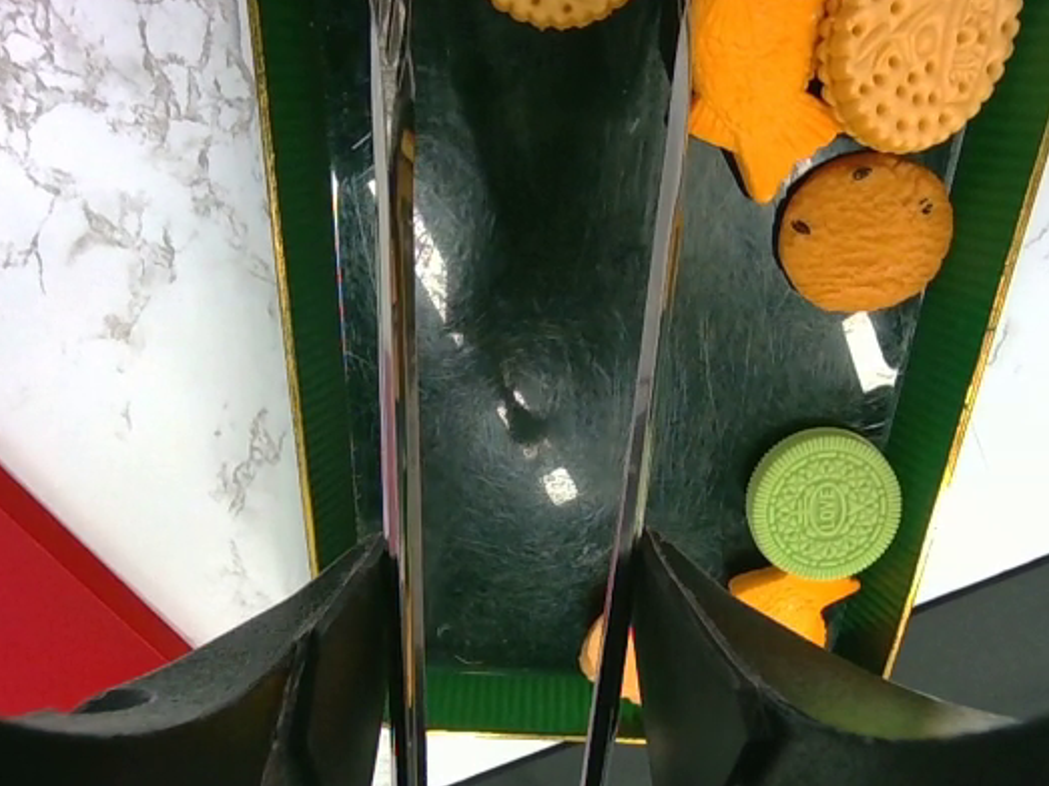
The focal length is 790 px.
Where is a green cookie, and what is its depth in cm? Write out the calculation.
Pixel: (821, 490)
Opposite edges: (747, 503), (899, 503)
Span in the image = 899 − 747 = 152 px
True span ≈ 4.4 cm
Distance = focal length × true span / span in the image = 790 × 4.4 / 152 = 22.9 cm
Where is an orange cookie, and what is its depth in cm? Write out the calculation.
Pixel: (865, 229)
Opposite edges: (779, 232), (951, 232)
Span in the image = 951 − 779 = 172 px
True span ≈ 4.4 cm
Distance = focal length × true span / span in the image = 790 × 4.4 / 172 = 20.2 cm
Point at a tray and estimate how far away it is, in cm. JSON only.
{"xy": [540, 125], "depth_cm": 19.8}
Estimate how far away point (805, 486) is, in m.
0.23
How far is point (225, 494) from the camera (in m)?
0.25
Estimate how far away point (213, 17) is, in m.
0.19
